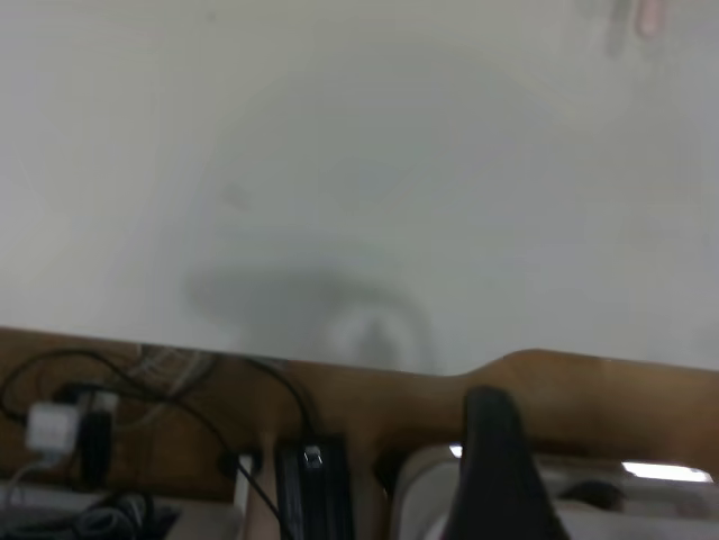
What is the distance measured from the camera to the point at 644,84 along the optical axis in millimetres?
454

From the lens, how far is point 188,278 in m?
0.44

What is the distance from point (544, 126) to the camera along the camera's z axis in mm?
451

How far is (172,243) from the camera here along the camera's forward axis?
1.442ft

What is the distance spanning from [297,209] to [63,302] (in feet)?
0.52

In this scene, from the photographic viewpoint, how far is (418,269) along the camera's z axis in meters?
0.45

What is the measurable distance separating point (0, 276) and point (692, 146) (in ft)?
1.48

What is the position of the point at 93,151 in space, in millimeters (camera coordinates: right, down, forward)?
(-173, -80, 439)

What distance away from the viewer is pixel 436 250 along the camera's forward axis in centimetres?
44.6

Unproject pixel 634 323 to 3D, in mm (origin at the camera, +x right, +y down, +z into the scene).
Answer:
(174, 30, 451)

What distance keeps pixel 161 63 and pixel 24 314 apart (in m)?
0.18

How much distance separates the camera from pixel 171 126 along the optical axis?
1.448ft

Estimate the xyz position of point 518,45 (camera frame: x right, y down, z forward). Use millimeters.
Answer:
(99, -152, 452)

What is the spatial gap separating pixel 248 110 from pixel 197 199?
0.07 m

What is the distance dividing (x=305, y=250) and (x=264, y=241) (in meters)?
0.03

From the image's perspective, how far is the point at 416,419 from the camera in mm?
852

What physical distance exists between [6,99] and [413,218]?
0.27 metres

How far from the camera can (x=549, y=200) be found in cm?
45.0
